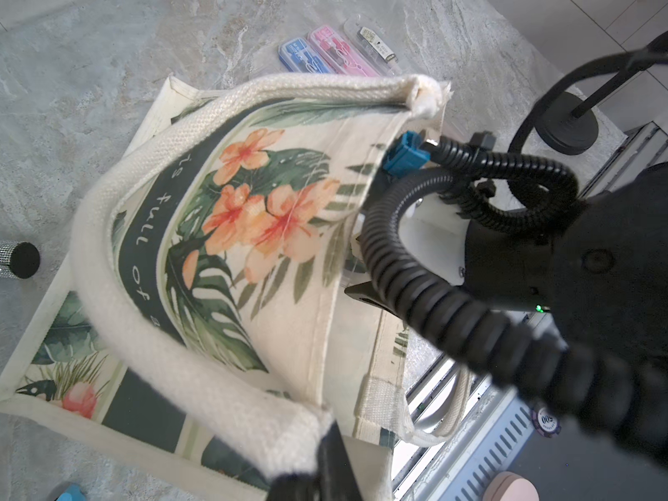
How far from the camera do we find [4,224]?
0.978ft

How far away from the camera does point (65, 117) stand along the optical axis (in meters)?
0.347

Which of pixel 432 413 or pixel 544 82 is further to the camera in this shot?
pixel 544 82

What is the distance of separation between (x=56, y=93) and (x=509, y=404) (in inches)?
27.70

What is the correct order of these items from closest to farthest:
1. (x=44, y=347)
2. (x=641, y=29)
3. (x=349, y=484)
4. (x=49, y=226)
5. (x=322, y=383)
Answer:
1. (x=349, y=484)
2. (x=322, y=383)
3. (x=44, y=347)
4. (x=49, y=226)
5. (x=641, y=29)

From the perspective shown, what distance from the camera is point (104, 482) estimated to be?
0.826 feet

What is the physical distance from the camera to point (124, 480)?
0.839 feet

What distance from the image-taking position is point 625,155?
1.804 feet

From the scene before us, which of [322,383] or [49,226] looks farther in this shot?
[49,226]

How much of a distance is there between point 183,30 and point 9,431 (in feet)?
1.702

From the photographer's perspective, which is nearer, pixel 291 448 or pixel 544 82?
pixel 291 448

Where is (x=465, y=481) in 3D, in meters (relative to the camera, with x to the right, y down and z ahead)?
(0.153, 0.254, 0.328)

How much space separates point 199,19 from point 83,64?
0.178 m

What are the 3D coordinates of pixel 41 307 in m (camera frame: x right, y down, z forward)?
(-0.315, 0.057, 0.278)

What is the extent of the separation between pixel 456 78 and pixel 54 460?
734 mm

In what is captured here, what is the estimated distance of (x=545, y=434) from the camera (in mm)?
364

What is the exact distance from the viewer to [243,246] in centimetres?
12.2

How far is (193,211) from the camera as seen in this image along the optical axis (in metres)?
0.147

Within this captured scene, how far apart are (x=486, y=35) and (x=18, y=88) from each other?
75.8cm

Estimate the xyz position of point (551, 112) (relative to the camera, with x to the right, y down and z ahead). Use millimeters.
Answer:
(380, -226, 529)

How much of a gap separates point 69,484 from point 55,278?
0.197m

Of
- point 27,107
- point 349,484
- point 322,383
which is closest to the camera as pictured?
point 349,484

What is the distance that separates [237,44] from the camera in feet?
1.434
